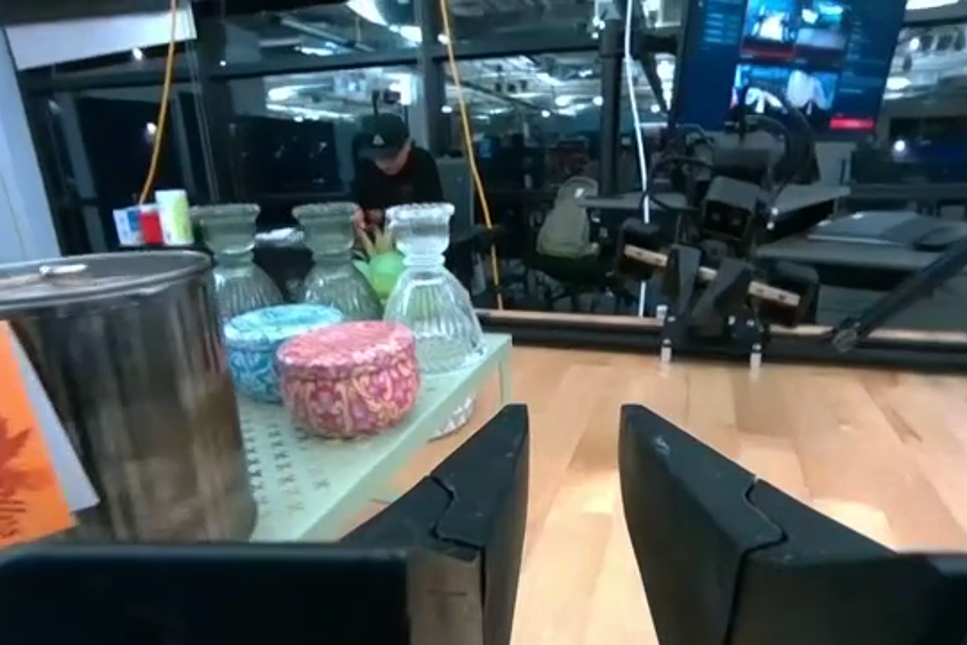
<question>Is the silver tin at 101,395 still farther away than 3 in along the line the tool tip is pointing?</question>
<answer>No.</answer>
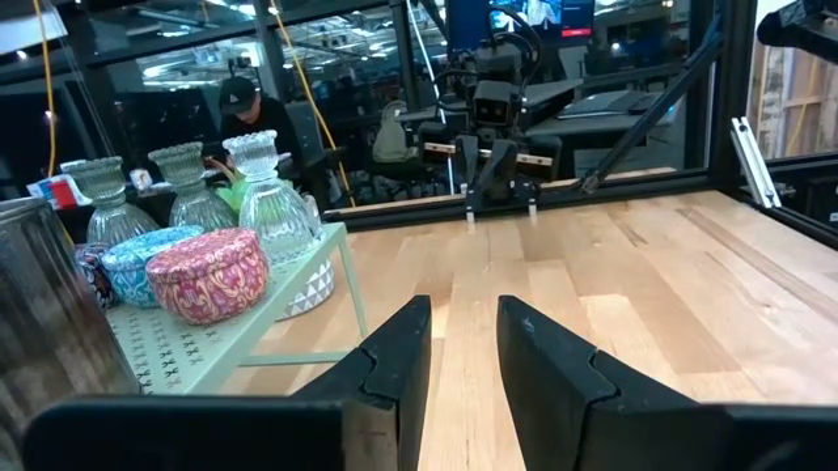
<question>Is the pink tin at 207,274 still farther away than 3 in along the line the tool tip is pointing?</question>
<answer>Yes.</answer>
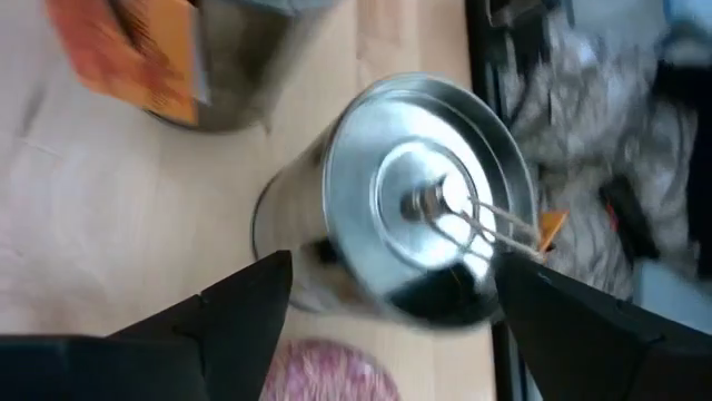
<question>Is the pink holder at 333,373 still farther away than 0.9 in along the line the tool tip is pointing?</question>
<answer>No.</answer>
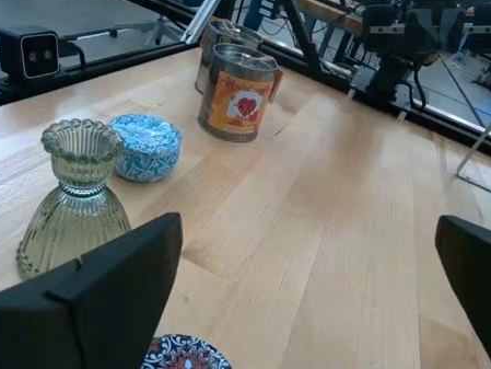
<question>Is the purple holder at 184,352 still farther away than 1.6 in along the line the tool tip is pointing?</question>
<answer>No.</answer>
